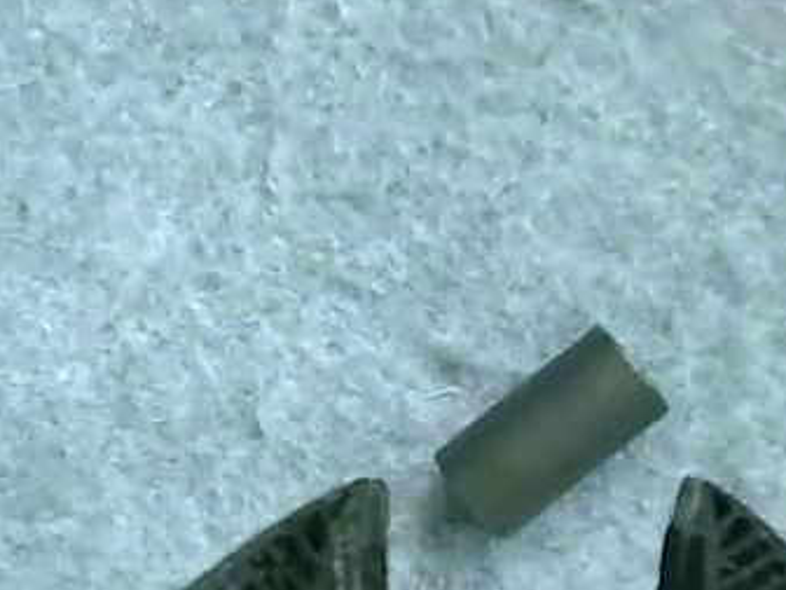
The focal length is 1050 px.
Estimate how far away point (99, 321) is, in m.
0.19
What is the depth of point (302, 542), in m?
0.11
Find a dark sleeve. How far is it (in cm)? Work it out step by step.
Position in the image: (553, 427)
Edges: (510, 394), (578, 480)
Apparent size = √((578 − 510)² + (480 − 394)²) = 110 px
True size ≈ 1.7 cm
Depth = focal length × true size / apparent size = 1050 × 1.7 / 110 = 16.2 cm
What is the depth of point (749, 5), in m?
0.18
